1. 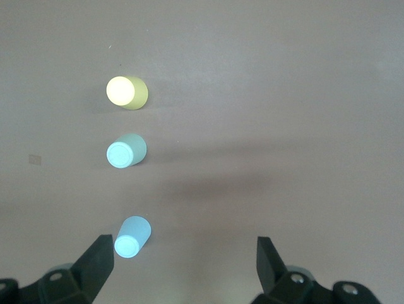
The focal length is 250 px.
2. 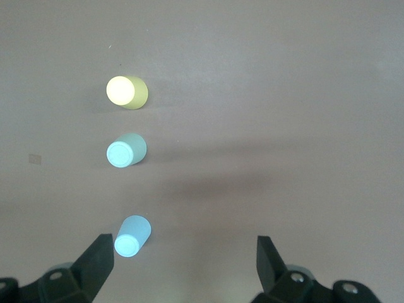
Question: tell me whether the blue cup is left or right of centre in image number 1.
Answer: Left.

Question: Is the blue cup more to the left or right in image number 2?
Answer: Left.

